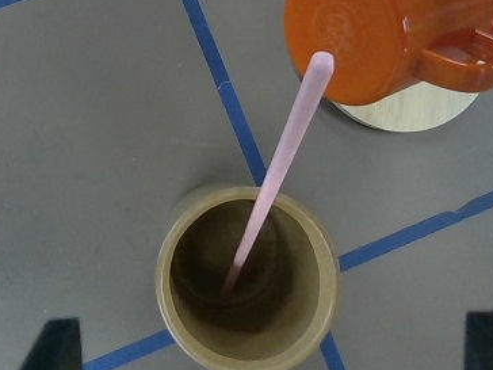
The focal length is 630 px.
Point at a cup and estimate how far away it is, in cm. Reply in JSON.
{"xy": [256, 332], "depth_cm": 32.2}
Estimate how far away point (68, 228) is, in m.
0.393
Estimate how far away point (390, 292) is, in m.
0.405
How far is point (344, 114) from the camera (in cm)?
41.5
